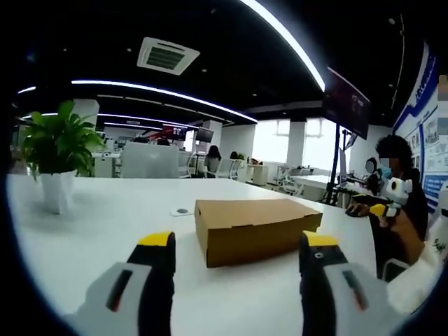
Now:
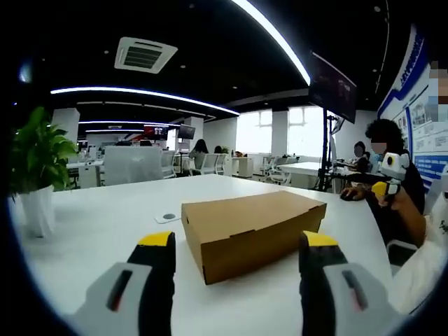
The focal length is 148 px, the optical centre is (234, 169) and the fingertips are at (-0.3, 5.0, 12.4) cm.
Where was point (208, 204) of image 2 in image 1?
[219, 202]
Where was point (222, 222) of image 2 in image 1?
[229, 216]
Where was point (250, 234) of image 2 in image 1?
[249, 228]
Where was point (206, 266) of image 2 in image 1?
[210, 250]
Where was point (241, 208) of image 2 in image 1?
[247, 208]
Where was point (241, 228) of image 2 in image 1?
[243, 222]
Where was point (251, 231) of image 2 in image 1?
[250, 225]
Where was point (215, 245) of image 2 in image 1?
[219, 232]
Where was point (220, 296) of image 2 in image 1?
[218, 278]
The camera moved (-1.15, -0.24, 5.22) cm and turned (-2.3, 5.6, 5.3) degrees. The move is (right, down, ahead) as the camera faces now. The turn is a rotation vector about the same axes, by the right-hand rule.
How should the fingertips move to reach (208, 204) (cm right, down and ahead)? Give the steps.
Match in image 1: (219, 202)
Lens distortion: small
Corrected for the turn = (219, 202) rotated by (2.3, -5.6, -5.3) degrees = (207, 198)
Shift in y = 198 - 204 = -6 px, too small to triangulate
Depth ≈ 30.2 cm
Right of the camera ≈ -5.6 cm
Down from the camera ≈ 7.4 cm
Offset = (right, down, depth) - fingertips = (-5.6, 7.4, 30.2) - (-0.3, 5.0, 12.4) = (-5.3, 2.4, 17.8) cm
Would closing now pinch that exact spot? no
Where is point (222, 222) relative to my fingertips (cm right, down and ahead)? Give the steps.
Match in image 1: (229, 216)
Lens distortion: small
Corrected for the turn = (229, 216) rotated by (2.3, -5.6, -5.3) degrees = (219, 211)
Shift in y = 211 - 222 = -11 px
Pixels from centre = 211 - 169 = 42 px
Depth = (focal length * move down - pixels from centre * move ahead) / shift = (148 * (-0.24) - 42 * 5.22) / (-11) = (-35.52 - 219.24) / (-11) = -254.76 / (-11) = 23.2 cm
Right of the camera ≈ -2.0 cm
Down from the camera ≈ 8.7 cm
Offset = (right, down, depth) - fingertips = (-2.0, 8.7, 23.2) - (-0.3, 5.0, 12.4) = (-1.7, 3.7, 10.8) cm
Would closing now pinch that exact spot? no
